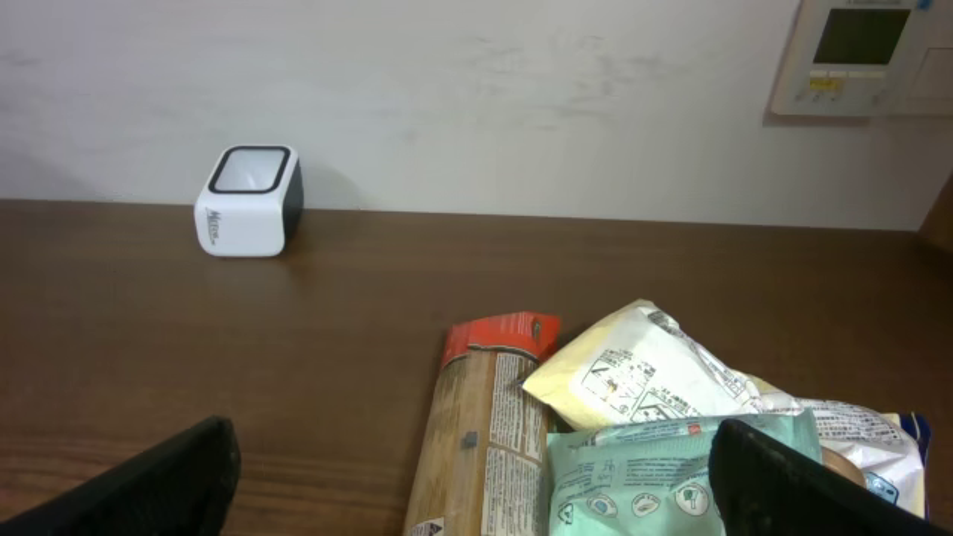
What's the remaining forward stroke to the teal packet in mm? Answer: 90
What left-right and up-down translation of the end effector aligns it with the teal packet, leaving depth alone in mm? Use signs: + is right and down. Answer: [72, 104]
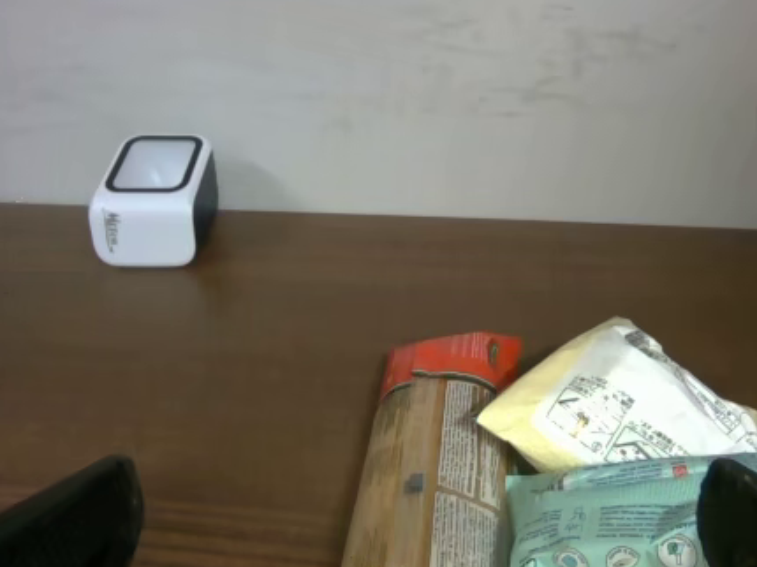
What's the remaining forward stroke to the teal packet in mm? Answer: 90
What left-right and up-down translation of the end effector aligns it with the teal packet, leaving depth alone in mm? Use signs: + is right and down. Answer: [72, 104]
